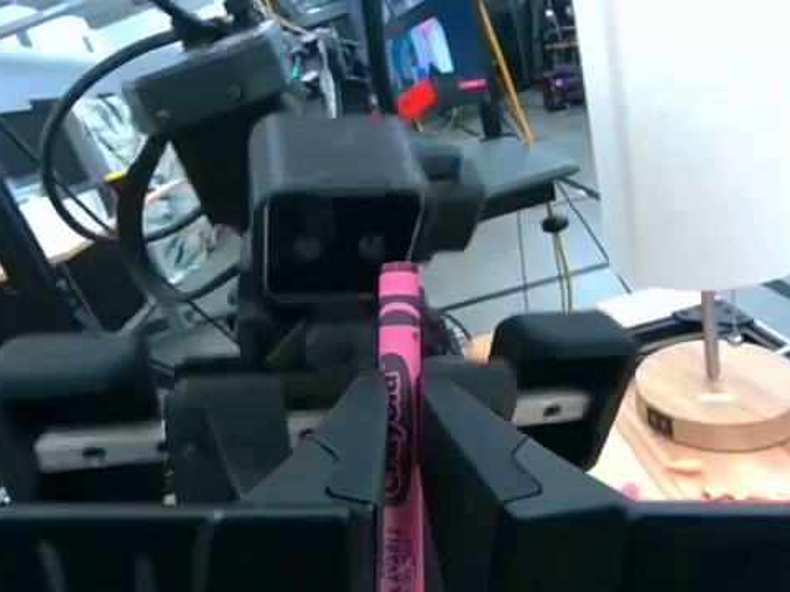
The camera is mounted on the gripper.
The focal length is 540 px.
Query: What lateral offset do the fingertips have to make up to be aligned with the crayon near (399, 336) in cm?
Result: left 0.2 centimetres
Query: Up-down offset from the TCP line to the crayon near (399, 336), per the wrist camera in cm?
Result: up 1.4 centimetres
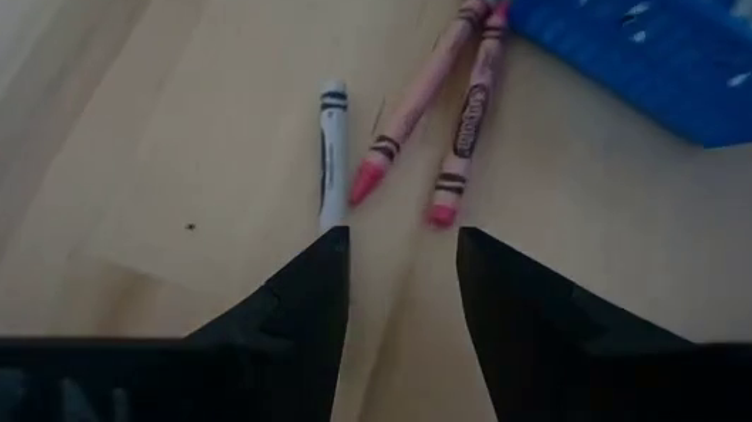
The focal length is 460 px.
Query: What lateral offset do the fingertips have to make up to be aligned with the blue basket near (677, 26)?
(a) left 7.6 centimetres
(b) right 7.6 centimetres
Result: b
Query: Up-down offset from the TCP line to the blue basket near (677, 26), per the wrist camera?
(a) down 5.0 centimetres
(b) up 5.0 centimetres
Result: b
